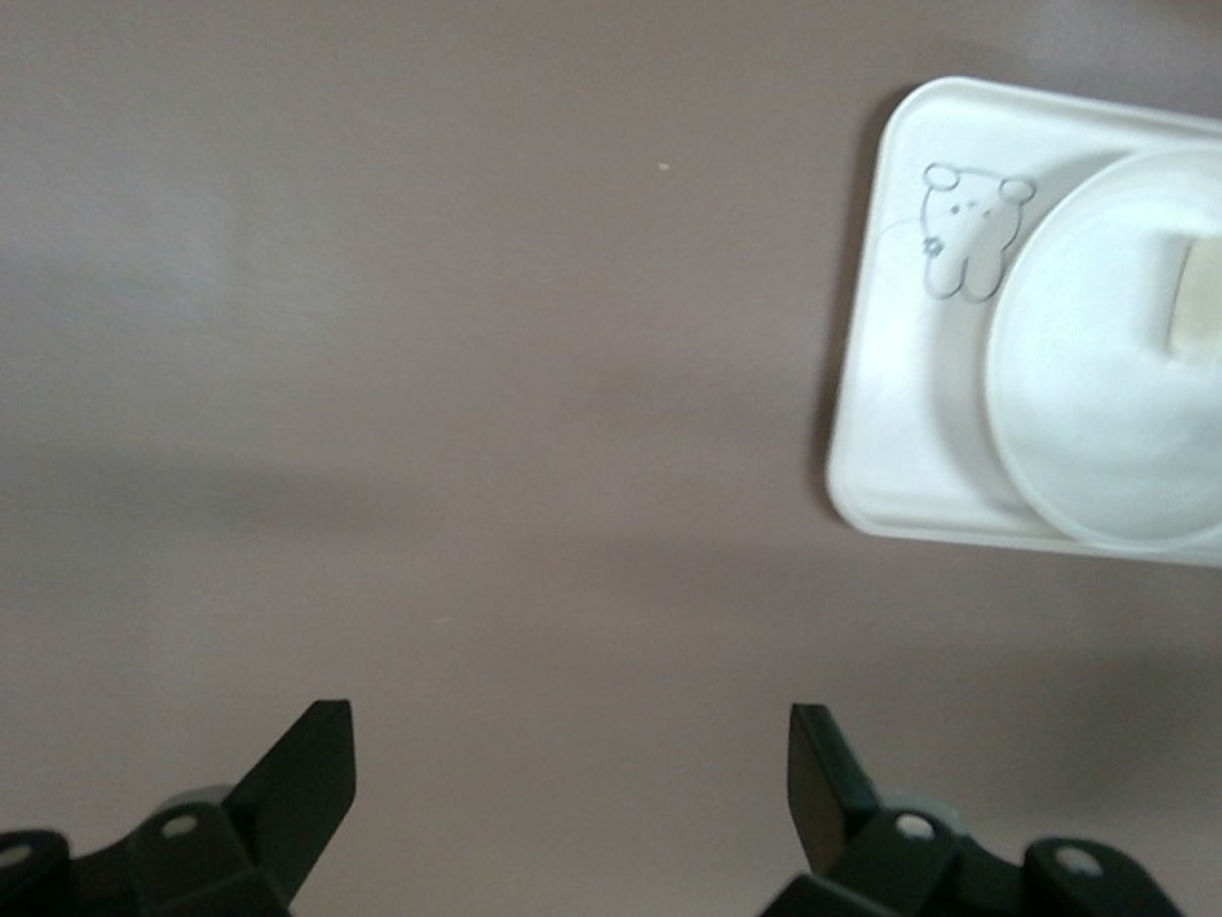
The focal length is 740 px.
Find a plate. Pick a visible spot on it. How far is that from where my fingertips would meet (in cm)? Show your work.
Where the fingertips would meet: at (570, 746), depth ≈ 16.4 cm
Plate: at (1104, 425), depth ≈ 39.6 cm
Ahead = object depth - fingertip depth = 39.6 - 16.4 = 23.2 cm
Right of the fingertips ≈ 27.4 cm
Down from the fingertips ≈ -8.5 cm
Straight-line distance = sqrt(ahead^2 + right^2 + down^2) = sqrt(23.2^2 + 27.4^2 + (-8.5)^2) = 36.9 cm
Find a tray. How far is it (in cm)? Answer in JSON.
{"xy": [974, 148], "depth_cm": 35.8}
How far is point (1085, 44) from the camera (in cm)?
36.0
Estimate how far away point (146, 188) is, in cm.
32.0
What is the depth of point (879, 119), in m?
0.354
